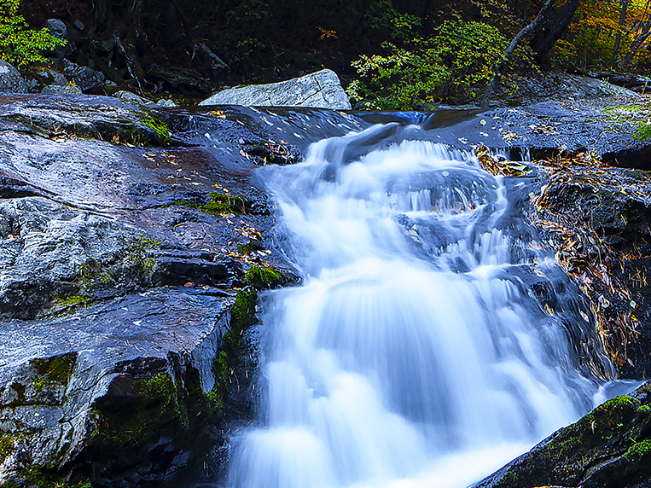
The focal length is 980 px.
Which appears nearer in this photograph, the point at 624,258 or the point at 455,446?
the point at 455,446

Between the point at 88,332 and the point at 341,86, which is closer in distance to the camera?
the point at 88,332

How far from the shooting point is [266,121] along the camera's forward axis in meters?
11.3

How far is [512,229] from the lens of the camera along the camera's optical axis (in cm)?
862

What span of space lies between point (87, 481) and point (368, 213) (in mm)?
4248

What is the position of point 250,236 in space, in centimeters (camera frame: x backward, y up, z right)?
(-827, 7, -60)

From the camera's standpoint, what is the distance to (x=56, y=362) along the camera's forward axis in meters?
6.23

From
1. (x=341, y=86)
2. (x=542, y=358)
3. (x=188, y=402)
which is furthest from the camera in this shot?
(x=341, y=86)

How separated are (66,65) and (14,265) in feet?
27.3

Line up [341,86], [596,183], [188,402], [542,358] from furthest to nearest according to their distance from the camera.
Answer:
[341,86] → [596,183] → [542,358] → [188,402]

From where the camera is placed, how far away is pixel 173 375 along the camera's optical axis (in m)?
6.10

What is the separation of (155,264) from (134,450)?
1558 millimetres

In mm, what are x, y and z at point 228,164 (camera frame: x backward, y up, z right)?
(-9812, 797, -936)

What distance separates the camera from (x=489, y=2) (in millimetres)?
18135

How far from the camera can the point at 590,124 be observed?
11.6 metres

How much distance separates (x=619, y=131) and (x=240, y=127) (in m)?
4.40

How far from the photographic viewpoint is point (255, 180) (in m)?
9.52

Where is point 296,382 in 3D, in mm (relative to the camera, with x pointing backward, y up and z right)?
(-6992, -962, -184)

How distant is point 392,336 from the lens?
7.45m

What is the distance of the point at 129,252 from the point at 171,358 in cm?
134

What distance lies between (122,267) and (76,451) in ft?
5.07

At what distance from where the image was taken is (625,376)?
7.58m

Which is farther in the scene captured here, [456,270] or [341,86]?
[341,86]
